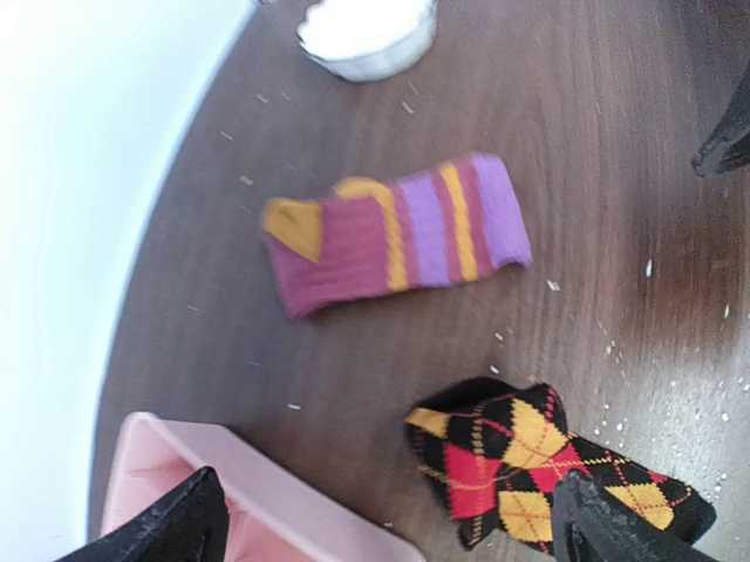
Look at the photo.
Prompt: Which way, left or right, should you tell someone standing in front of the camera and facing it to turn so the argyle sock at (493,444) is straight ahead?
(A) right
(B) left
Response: B

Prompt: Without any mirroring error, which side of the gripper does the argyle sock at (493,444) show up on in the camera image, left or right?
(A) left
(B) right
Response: B

